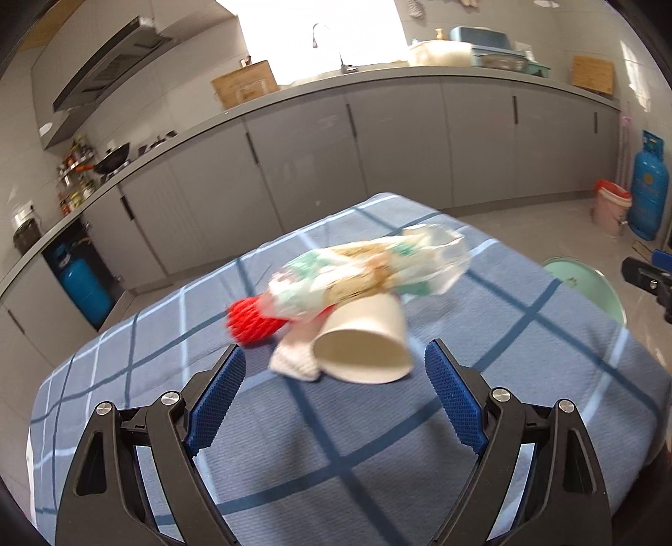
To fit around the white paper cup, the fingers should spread 7 centimeters.
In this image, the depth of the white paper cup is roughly 17 centimeters.
